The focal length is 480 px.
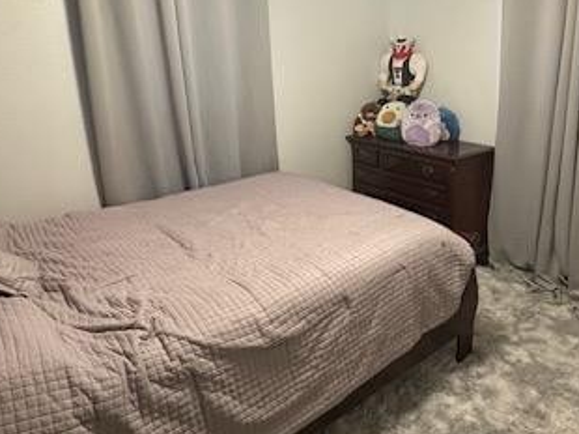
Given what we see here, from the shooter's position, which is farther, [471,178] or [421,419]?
[471,178]

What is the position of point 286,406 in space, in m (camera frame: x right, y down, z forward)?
(0.01, 0.56, 1.54)

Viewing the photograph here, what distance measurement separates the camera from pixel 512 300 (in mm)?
2550

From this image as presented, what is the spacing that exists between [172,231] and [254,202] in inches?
17.2

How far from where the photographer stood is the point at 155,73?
98.3 inches

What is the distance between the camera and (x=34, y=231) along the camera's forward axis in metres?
2.21

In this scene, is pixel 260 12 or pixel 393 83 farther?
pixel 393 83

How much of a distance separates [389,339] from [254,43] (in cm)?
186

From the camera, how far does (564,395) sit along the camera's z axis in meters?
1.87

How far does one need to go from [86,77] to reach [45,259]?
960 mm

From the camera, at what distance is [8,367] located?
1.26 metres

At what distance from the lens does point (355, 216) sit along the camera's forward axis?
6.81 feet

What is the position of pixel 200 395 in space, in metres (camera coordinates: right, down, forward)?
(-0.22, 0.47, 1.40)

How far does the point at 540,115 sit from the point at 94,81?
229 centimetres

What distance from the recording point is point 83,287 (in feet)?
5.54

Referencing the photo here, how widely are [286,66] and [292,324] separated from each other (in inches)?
78.3

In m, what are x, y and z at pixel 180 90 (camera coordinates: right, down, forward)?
(-0.54, -0.67, 2.56)

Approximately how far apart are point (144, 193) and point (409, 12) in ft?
6.85

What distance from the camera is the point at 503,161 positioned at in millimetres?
2701

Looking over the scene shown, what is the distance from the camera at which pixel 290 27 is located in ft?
9.69

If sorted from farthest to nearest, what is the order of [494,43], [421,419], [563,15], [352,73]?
[352,73] > [494,43] > [563,15] > [421,419]

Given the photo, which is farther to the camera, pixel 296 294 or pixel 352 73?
pixel 352 73

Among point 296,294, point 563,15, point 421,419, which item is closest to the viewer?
point 296,294
